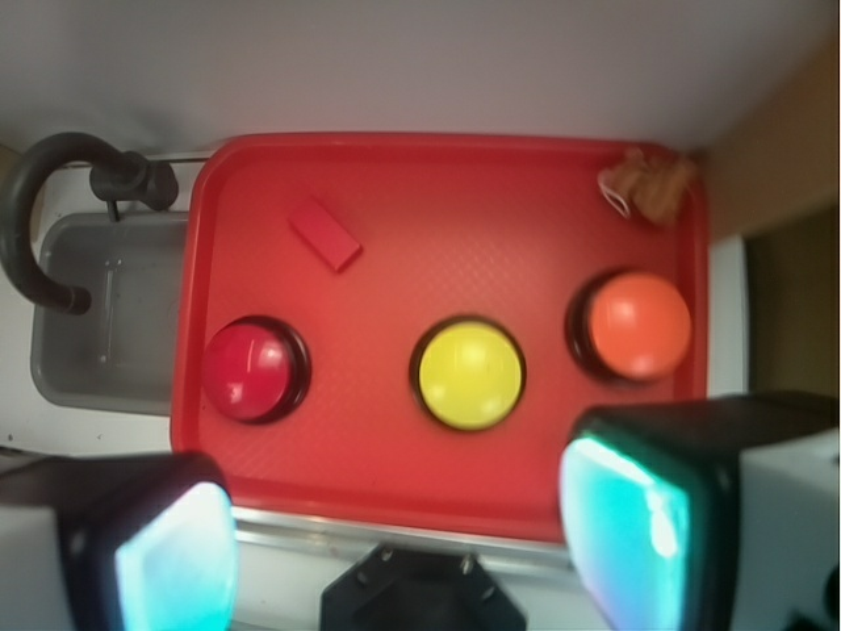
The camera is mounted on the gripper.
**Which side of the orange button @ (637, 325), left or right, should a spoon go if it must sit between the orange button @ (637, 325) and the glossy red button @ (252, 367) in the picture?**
left

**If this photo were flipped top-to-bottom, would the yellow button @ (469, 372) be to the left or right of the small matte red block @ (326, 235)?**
right

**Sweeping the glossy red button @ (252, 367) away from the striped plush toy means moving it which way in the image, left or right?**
left

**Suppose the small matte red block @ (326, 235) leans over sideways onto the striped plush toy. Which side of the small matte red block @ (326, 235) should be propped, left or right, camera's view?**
right

